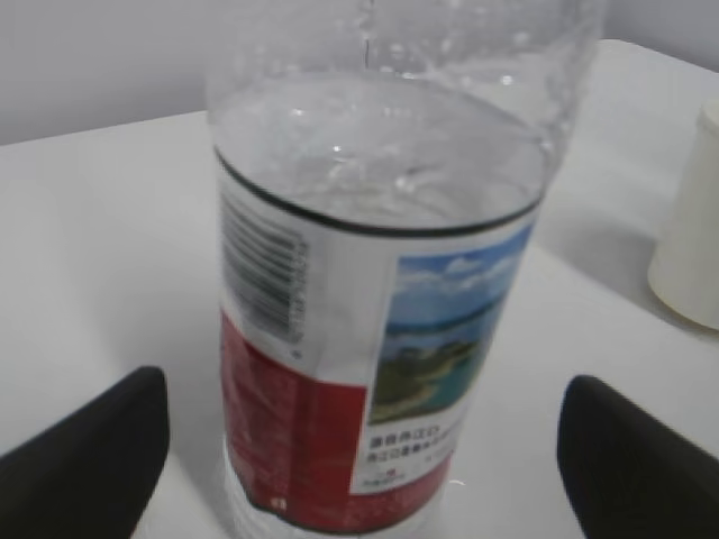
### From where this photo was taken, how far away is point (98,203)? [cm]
29.3 centimeters

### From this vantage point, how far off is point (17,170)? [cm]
31.1 centimeters

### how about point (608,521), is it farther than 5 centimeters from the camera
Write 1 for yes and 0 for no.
1

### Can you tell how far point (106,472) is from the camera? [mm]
93 millimeters

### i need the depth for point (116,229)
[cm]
27.5 centimeters

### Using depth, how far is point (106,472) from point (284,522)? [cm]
5.1 centimeters

